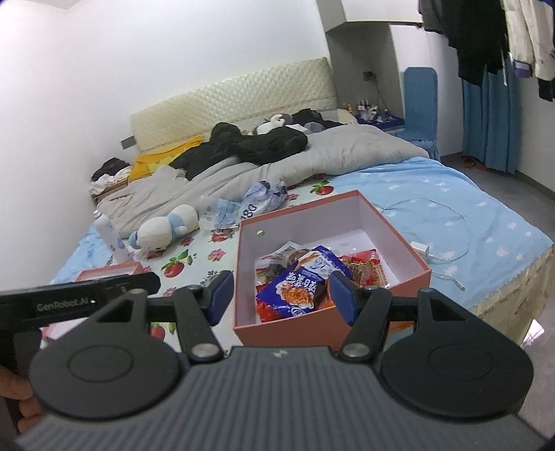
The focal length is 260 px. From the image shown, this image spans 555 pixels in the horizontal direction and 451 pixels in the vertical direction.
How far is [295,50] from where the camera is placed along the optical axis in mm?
1894

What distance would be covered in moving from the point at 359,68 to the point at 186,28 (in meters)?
1.569

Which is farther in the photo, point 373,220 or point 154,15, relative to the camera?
point 154,15

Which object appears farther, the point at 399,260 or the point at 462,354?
the point at 399,260

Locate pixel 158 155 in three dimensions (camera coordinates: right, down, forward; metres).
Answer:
(-1.024, -0.501, 1.935)

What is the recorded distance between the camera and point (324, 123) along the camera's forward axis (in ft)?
5.326

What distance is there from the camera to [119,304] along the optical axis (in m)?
0.075

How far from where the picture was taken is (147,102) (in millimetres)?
1933

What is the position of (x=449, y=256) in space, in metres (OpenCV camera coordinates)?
(0.375, 0.091, 0.483)

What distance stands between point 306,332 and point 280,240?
0.339 m

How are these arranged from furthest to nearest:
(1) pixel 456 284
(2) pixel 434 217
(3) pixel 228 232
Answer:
1. (3) pixel 228 232
2. (2) pixel 434 217
3. (1) pixel 456 284

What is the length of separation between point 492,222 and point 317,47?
204.2cm

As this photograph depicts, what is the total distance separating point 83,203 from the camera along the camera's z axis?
1.675 metres

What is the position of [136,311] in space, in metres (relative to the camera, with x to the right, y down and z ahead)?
(-0.048, 0.032, 0.071)

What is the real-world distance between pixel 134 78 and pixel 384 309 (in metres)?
2.534

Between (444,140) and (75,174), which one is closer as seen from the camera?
(75,174)

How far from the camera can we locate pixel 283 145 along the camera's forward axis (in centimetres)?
110.3

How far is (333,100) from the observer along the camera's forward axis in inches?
80.75

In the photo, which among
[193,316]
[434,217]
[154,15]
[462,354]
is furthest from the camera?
[154,15]

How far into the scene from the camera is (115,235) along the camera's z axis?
711 mm

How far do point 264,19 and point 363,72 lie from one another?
99.2 centimetres

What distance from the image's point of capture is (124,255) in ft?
2.431

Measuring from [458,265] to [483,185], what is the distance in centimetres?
178.5
